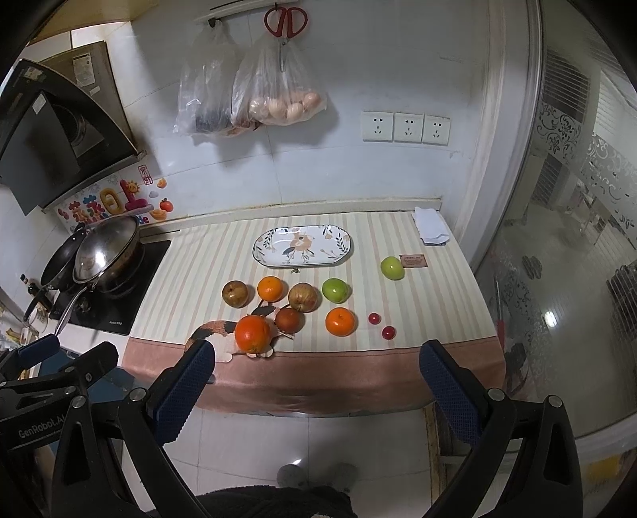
Would a sleeve tailored to the empty plate at x=260, y=248 be too loose on the fruits?
Answer:
Yes.
Does the fruits need a bigger clear spot on the shelf than the empty plate at x=260, y=248 before the robot sets it down?
Answer:
No.
